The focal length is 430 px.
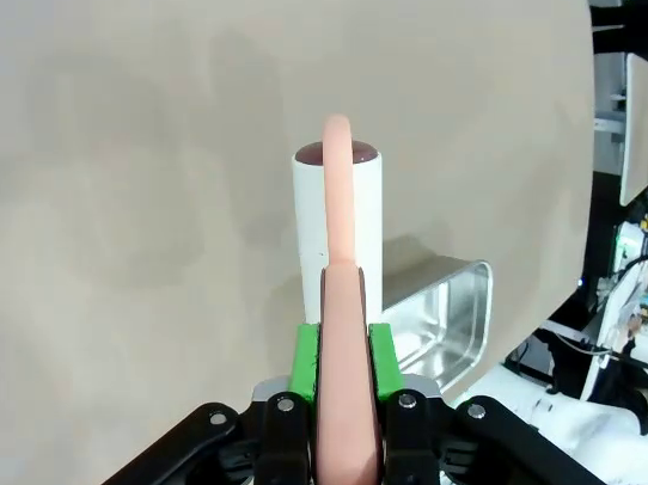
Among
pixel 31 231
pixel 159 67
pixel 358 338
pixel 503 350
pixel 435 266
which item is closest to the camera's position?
pixel 358 338

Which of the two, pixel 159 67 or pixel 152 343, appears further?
pixel 152 343

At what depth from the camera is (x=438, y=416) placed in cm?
10.8

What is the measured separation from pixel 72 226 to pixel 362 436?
0.201 metres

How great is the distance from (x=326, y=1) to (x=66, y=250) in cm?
24.7

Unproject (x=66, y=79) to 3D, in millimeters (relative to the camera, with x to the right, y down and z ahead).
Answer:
(-143, -89, 198)

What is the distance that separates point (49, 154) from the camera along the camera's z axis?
0.202m

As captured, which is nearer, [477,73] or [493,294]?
[477,73]

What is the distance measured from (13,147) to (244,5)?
0.550 feet

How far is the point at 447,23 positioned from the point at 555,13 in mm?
294

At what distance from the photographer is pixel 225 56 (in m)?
0.254

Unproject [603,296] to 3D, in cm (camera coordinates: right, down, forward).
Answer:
(125.2, 25.1, 166.1)

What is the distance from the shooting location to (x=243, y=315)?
30.7 centimetres

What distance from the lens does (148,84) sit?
22.9cm

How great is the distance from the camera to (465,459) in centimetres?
10.0

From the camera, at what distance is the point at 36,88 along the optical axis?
0.189 meters

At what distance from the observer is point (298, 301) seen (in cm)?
33.6

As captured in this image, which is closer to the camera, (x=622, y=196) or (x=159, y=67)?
(x=159, y=67)

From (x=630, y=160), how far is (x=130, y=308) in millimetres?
1701

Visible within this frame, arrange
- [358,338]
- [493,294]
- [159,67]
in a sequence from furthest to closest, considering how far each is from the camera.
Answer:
[493,294] > [159,67] > [358,338]

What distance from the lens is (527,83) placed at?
1.615ft

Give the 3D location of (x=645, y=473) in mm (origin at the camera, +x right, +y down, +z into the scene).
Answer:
(542, 400, 515)

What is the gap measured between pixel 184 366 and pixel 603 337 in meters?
1.881
